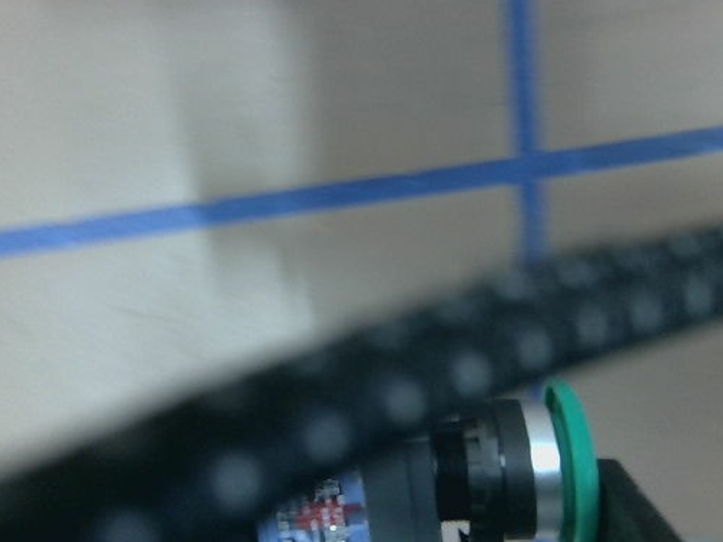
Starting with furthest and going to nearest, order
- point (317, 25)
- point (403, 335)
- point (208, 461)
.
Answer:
point (317, 25)
point (403, 335)
point (208, 461)

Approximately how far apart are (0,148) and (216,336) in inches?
4.29

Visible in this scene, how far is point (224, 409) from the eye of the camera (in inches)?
5.60

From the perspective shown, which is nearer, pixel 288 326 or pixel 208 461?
pixel 208 461

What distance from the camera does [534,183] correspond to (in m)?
0.269

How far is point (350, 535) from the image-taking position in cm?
14.4

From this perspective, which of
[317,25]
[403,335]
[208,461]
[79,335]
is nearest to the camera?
[208,461]

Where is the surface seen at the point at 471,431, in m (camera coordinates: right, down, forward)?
(0.024, 0.034, 0.145)

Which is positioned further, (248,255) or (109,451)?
(248,255)

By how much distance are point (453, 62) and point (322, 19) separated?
0.168 feet

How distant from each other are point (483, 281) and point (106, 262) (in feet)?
0.502

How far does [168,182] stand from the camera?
0.259 metres

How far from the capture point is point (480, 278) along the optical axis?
0.280 meters

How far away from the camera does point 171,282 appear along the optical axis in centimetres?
27.2

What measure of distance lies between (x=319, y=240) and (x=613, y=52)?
0.444ft

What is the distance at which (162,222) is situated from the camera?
0.264m

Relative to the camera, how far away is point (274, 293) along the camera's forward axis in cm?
27.7

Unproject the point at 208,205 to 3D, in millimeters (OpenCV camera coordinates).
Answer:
(-60, -26, 263)

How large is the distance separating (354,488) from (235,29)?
0.172 metres

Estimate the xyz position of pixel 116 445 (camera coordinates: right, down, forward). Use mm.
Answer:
(-49, 35, 136)

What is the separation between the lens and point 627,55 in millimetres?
254

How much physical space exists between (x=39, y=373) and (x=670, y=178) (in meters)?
0.273
